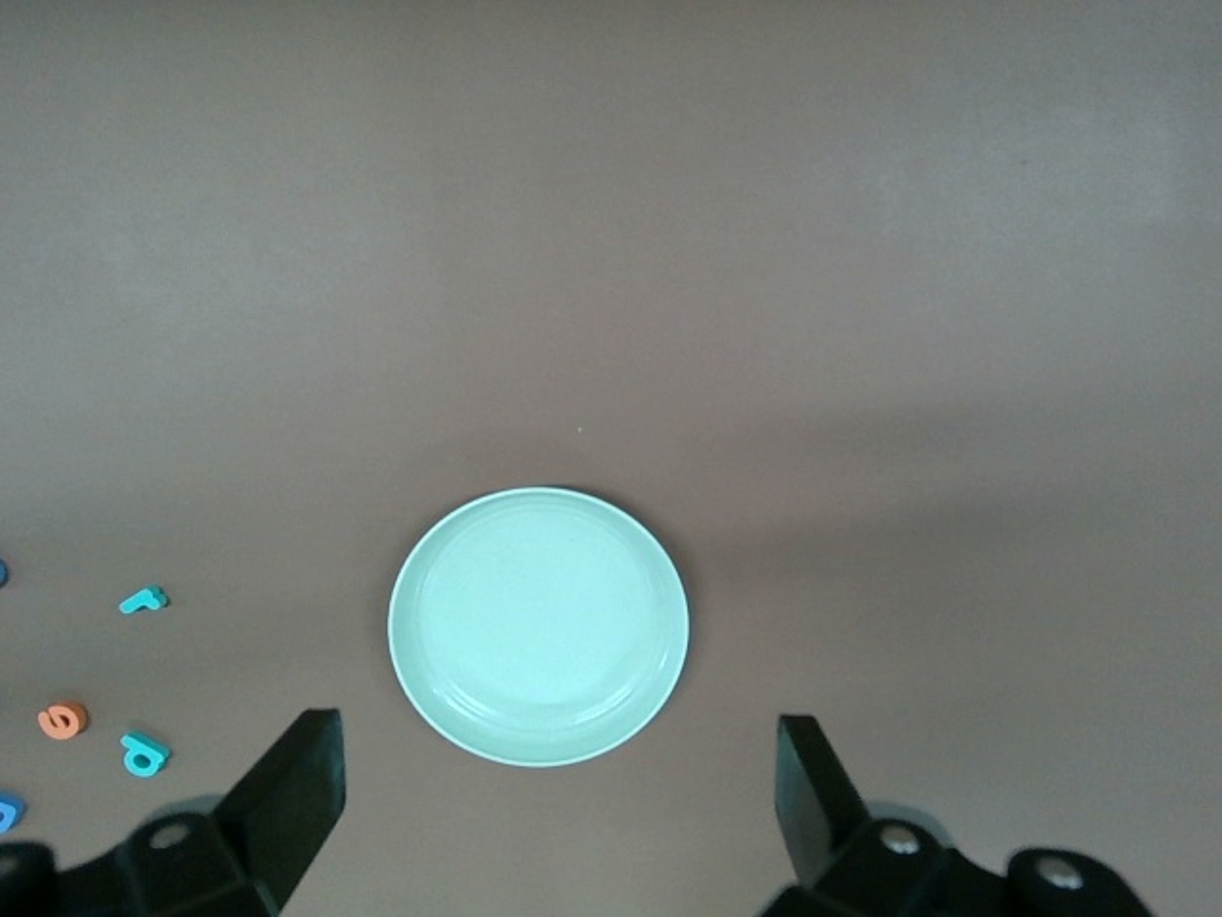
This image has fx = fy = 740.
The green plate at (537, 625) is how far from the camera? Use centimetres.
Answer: The camera is separated from the green plate at (537, 625) by 50.9 centimetres.
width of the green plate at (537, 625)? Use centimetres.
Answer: Measured across, the green plate at (537, 625) comes to 19.9 centimetres.
